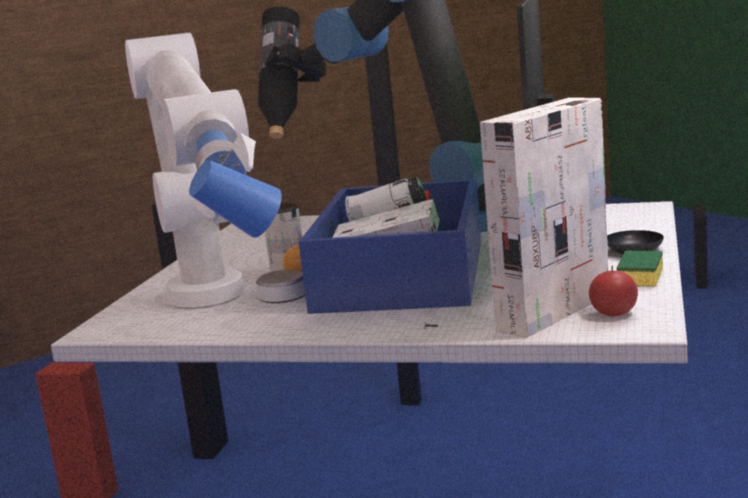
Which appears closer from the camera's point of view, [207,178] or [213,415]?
[207,178]

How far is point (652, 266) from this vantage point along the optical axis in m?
1.551

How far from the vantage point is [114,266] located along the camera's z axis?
13.887 ft

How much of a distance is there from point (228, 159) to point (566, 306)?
0.528 meters

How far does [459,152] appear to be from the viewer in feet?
6.361

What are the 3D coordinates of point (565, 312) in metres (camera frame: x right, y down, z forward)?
(0.278, 0.092, 1.458)

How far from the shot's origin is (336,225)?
1804 millimetres

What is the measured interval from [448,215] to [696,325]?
6.984ft

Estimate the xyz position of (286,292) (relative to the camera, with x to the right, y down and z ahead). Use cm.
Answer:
(-14.5, 7.3, 165.9)

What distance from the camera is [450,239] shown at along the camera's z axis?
1.529 m

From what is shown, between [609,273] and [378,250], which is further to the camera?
[378,250]

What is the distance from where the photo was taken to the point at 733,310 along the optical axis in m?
3.822

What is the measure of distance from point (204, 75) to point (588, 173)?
3.100 metres

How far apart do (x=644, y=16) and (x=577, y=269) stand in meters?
4.174

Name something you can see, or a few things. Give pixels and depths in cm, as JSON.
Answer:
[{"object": "jar", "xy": [386, 198], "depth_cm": 171.1}, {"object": "bottle", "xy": [277, 74], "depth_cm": 224.0}]

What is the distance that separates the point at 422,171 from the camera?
5.029 m

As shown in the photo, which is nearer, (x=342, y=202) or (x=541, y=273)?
(x=541, y=273)

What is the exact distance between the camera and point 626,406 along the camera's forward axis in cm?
312.2
